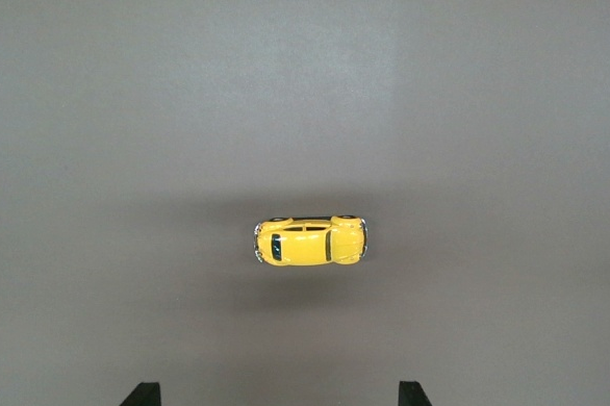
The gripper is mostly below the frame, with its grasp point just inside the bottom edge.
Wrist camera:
In the gripper's own coordinates, how far up or down is the yellow beetle car from its approach axis?
Answer: Up 4.2 cm.
How far away from the viewer does the yellow beetle car sit?
Answer: 38.2 cm.
How should I move, left or right, to get my gripper in line with the yellow beetle car?
Answer: Right.
